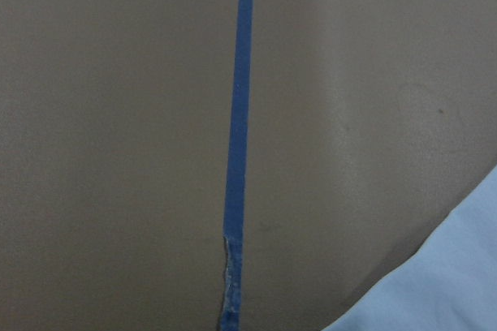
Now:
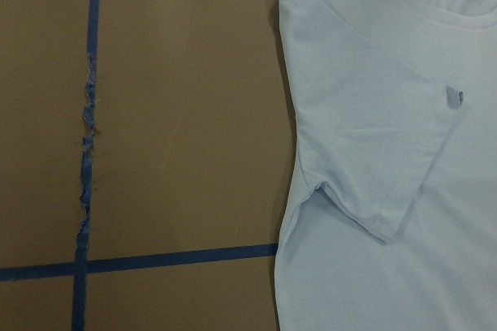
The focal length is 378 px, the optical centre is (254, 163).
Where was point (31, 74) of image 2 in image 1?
[114, 273]
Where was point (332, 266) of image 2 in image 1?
out of view
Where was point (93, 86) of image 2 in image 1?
[234, 314]
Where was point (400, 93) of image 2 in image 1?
out of view
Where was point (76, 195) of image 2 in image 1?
out of view
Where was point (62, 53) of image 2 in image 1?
[176, 228]
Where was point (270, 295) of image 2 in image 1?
out of view
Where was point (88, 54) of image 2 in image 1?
[226, 236]
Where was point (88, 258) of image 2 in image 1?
out of view
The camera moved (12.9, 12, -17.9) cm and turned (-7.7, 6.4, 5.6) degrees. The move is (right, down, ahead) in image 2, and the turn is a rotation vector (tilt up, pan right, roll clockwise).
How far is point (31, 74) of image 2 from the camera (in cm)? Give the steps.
Same point in image 1: (114, 273)
Lens distortion: small
Without the rotation = (114, 273) rotated by (7.7, -6.4, -5.6) degrees = (79, 239)
Parallax in y = 239 − 74 = 165 px
Pixels from centre = 239 − 163 = 76 px
Depth = (focal length × move down − pixels from centre × move ahead) ÷ parallax = (378 × 12 − 76 × (-17.9)) ÷ 165 = (4536 − (-1360.4)) ÷ 165 = 5896.4 ÷ 165 = 35.7 cm
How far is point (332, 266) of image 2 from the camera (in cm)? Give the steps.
Same point in image 1: out of view, so can't triangulate
Estimated depth ≈ 31.7 cm
